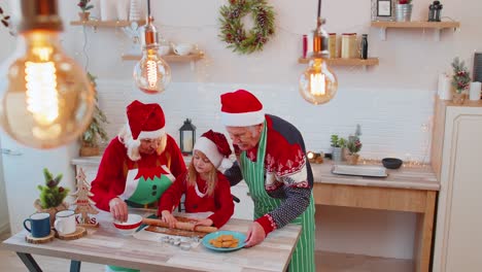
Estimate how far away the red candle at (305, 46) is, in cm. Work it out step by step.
Edges: (305, 34), (305, 58)
Real size ≈ 20.5 cm
Apparent size = 58 - 34 = 24 px
Focal length ≈ 500 px
Distance = focal length × real size / apparent size = 500 × 20.5 / 24 = 427.1 cm
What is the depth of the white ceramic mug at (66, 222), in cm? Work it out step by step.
Edges: (65, 210), (65, 235)
Real size ≈ 12.5 cm
Apparent size = 235 - 210 = 25 px
Distance = focal length × real size / apparent size = 500 × 12.5 / 25 = 250.0 cm
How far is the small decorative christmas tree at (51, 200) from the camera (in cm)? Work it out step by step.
Edges: (51, 173), (51, 225)
Real size ≈ 27.7 cm
Apparent size = 225 - 173 = 52 px
Distance = focal length × real size / apparent size = 500 × 27.7 / 52 = 266.3 cm
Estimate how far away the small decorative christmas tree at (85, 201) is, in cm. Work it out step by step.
Edges: (79, 168), (90, 226)
Real size ≈ 32.4 cm
Apparent size = √((90 - 79)² + (226 - 168)²) = 59 px
Distance = focal length × real size / apparent size = 500 × 32.4 / 59 = 274.6 cm
